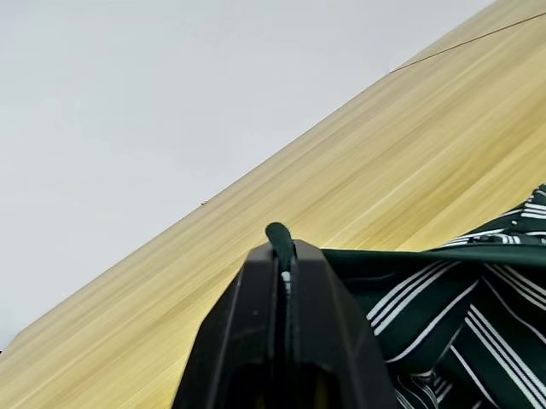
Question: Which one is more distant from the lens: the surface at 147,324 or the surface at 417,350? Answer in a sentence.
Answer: Of the surface at 147,324 and the surface at 417,350, the one sitting further away is the surface at 147,324.

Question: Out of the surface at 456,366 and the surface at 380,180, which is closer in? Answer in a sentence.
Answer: Comparing how far the surface at 456,366 and the surface at 380,180 are from the camera, the nearer is the surface at 456,366.

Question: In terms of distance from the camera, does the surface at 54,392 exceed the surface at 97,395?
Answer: yes

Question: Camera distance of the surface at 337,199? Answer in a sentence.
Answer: The surface at 337,199 has a depth from the camera of 0.390 metres.

